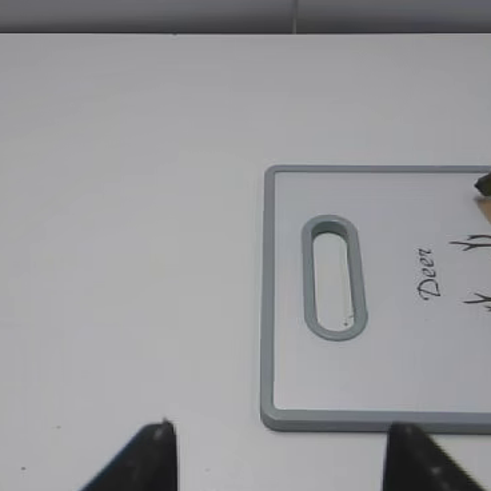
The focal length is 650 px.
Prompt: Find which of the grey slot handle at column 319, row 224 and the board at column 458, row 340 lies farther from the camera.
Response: The grey slot handle lies farther out.

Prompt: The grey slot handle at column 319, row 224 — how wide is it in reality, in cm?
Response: It's about 3.9 cm across.

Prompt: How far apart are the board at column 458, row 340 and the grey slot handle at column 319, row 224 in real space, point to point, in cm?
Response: That's roughly 13.1 cm.

